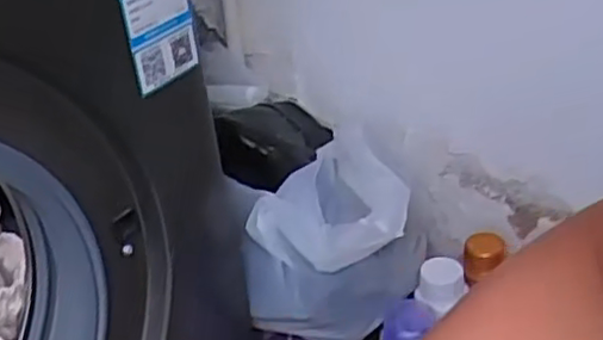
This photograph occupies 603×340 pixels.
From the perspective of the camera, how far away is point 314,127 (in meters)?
0.837

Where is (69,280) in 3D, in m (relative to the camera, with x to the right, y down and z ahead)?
(-0.172, 0.082, 0.570)

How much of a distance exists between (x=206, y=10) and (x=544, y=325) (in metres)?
0.751

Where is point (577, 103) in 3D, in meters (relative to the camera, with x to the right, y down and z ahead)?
(0.290, -0.070, 0.798)

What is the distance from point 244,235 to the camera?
28.81 inches

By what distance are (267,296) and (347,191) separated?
12.6 cm

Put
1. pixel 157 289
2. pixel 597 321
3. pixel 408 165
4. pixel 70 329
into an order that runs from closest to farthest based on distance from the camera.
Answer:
pixel 597 321 < pixel 70 329 < pixel 157 289 < pixel 408 165

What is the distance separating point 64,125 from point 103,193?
66 mm

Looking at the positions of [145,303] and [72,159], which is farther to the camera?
[145,303]

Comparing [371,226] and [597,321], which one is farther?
[371,226]

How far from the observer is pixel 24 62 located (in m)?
0.483

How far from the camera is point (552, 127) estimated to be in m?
0.812

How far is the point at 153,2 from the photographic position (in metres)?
0.546

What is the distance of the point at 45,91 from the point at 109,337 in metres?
0.217

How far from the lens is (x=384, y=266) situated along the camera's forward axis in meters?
0.743

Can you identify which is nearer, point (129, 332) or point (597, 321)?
point (597, 321)

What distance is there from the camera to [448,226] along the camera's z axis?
966 mm

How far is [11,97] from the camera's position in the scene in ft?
1.598

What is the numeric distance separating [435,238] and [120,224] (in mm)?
511

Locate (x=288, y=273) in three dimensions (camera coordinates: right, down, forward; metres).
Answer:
(-0.012, 0.097, 0.712)

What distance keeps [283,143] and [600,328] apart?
0.418m

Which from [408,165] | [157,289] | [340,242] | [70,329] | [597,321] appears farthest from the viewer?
[408,165]

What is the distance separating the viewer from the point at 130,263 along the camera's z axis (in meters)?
0.613
